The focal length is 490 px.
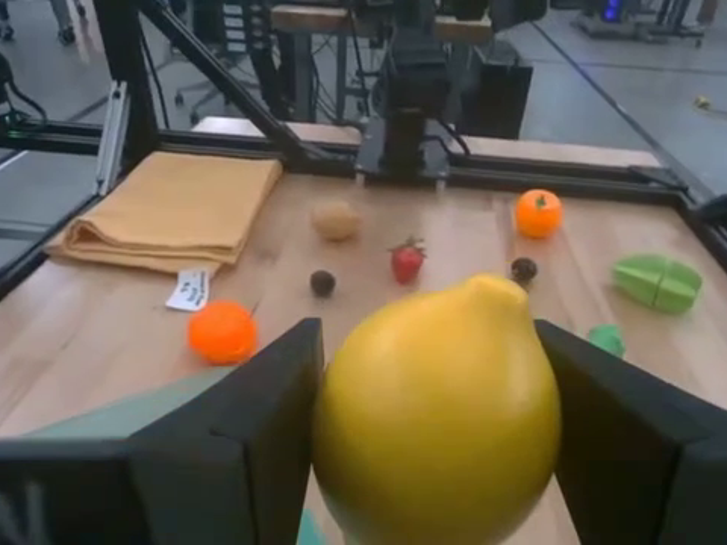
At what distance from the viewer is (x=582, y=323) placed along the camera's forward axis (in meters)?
0.450

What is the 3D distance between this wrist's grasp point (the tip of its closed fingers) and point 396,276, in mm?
380

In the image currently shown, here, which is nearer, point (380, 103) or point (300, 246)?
point (300, 246)

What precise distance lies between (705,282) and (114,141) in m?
0.708

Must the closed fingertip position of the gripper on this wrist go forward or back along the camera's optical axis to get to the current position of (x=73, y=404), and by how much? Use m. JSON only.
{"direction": "forward", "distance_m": 0.246}

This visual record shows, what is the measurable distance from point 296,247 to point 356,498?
1.513 ft

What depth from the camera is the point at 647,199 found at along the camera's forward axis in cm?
63.9

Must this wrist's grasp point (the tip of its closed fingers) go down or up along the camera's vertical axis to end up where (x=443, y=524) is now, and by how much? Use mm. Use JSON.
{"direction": "down", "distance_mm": 21}

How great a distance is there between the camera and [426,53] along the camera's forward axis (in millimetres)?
576

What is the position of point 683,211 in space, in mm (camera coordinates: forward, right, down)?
(613, 410, -78)

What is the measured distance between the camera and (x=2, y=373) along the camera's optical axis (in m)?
0.376

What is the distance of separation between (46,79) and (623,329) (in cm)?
372.3

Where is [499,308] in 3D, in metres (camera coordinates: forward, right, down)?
(0.080, 0.022, 0.006)

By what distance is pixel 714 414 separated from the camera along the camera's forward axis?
2.49 inches

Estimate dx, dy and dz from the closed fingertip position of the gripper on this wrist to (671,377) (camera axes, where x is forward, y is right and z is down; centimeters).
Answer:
(29.0, 24.4, 7.0)

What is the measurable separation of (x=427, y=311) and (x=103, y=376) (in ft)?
1.216

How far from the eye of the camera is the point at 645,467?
2.36 inches

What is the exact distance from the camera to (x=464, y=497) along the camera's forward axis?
7.3 centimetres

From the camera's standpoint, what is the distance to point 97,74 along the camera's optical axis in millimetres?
3212

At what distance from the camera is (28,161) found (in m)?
2.441

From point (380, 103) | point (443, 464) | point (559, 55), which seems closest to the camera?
point (443, 464)

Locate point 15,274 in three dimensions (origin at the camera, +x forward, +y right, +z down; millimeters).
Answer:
(467, -332, 2)

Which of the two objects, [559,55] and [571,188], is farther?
[559,55]

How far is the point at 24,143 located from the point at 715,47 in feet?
20.385

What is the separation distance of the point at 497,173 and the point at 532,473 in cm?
63.0

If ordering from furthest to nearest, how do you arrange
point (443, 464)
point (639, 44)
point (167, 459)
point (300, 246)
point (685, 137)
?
point (639, 44)
point (685, 137)
point (300, 246)
point (443, 464)
point (167, 459)

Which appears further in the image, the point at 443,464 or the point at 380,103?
the point at 380,103
